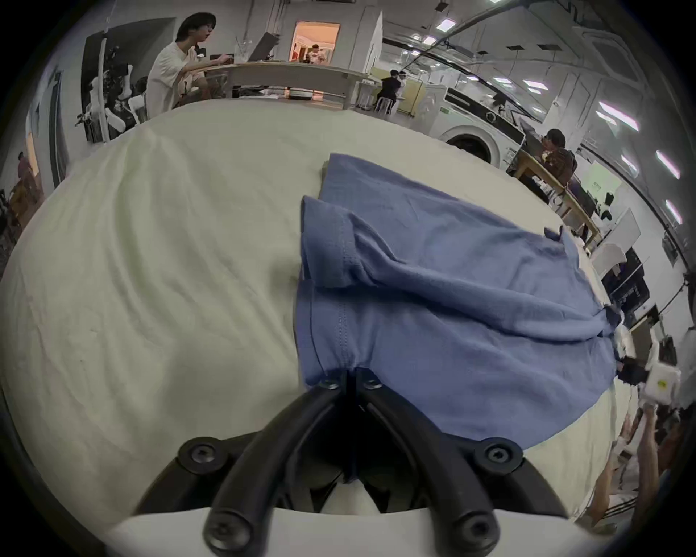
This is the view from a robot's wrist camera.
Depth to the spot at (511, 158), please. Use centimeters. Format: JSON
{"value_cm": 85.4}

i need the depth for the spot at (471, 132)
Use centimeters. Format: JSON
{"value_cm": 83.1}

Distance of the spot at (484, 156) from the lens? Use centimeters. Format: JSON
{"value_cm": 93.3}

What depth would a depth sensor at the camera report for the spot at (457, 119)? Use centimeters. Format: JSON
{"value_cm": 79.8}

